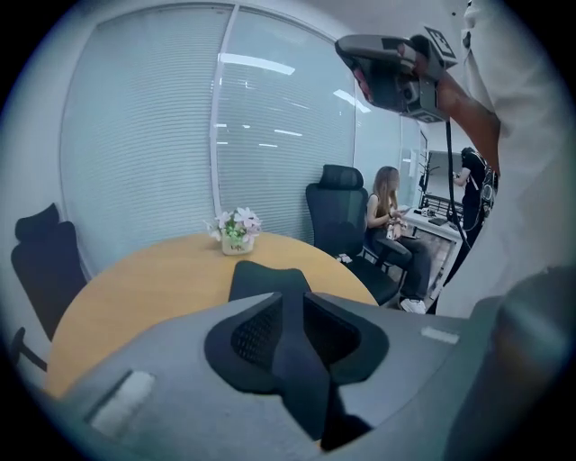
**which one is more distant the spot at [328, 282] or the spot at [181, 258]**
spot at [181, 258]

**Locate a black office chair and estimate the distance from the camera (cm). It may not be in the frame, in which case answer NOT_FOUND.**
[338, 211], 97 centimetres

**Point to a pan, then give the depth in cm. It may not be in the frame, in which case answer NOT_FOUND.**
NOT_FOUND

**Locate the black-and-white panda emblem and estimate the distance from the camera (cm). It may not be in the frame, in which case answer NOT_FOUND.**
NOT_FOUND

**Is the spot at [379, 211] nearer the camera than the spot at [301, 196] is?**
No

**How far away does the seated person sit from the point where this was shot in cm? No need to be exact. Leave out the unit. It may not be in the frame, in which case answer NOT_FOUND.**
108

